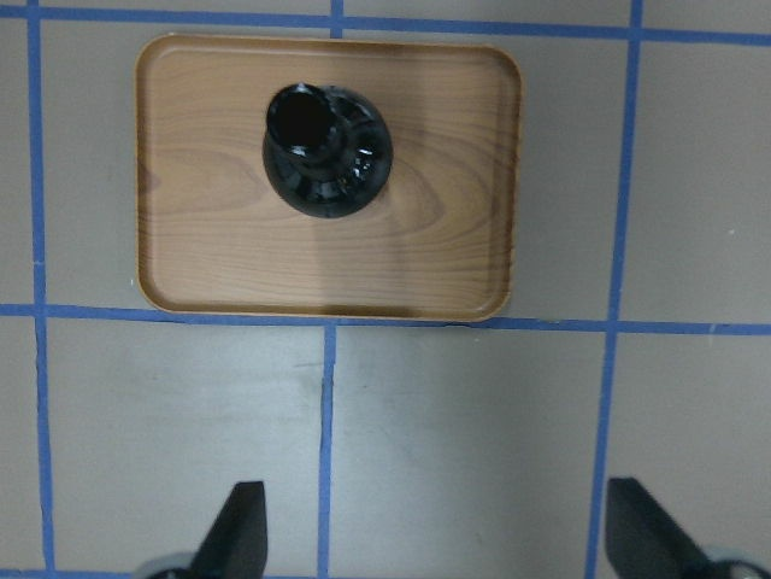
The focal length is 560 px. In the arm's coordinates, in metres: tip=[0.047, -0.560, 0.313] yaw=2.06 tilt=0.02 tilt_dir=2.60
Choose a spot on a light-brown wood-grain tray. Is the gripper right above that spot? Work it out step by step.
Light-brown wood-grain tray: pixel (223, 246)
Going straight down, the gripper lands at: (398, 322)
Error right in the picture ≈ -0.146 m
Error up in the picture ≈ 0.066 m
Picture right, in the arm's axes = (cos(yaw), sin(yaw)) = (cos(2.06), sin(2.06)) = (-0.470, 0.883)
Picture up, in the arm's axes = (-sin(yaw), cos(yaw)) = (-0.883, -0.470)
Move = error right * picture right + error up * picture up = -0.146 * (-0.470, 0.883) + 0.066 * (-0.883, -0.470) = (0.010, -0.160) m
New position = tip + move = (0.047, -0.560) + (0.010, -0.160) = (0.057, -0.720) m
Distance to move = sqrt(0.010^2 + (-0.160)^2) = 0.160 m
Lined up (within 0.02 m)? 0.160 >= 0.02, so no
